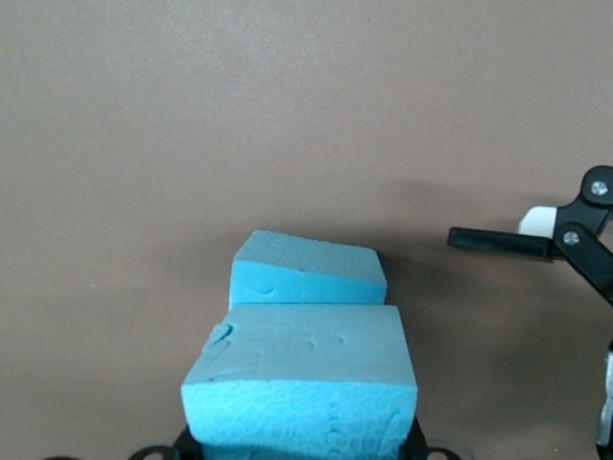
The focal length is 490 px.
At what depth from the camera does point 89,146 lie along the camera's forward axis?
0.233 m

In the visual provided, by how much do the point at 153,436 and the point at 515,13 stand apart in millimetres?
276

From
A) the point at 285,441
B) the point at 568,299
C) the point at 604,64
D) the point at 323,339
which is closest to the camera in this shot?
the point at 285,441

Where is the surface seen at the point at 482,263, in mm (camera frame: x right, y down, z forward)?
(88, 17, 238)

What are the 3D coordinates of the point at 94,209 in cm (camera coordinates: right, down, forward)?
(-10.0, -1.0, 23.8)

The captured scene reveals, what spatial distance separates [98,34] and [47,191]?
0.252 ft

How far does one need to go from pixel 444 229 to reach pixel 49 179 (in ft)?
0.622

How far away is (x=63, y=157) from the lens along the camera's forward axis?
0.234 meters

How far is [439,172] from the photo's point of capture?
230mm

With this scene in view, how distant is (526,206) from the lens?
0.761ft

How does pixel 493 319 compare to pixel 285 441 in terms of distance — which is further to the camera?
pixel 493 319

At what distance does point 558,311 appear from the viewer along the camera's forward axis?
241 mm

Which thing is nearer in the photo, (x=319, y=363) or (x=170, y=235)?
(x=319, y=363)

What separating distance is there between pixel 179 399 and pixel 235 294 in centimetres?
10.8

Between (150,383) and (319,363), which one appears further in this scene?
(150,383)

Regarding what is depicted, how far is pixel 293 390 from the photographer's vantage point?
0.125m

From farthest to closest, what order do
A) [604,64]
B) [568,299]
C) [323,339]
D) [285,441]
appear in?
[568,299], [604,64], [323,339], [285,441]

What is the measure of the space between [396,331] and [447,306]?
95 mm

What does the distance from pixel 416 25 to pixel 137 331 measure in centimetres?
19.9

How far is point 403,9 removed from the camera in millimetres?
217

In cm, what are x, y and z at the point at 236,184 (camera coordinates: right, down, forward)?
(-3.3, -2.2, 23.4)

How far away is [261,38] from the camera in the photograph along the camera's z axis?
22.1cm

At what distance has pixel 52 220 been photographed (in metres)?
0.240
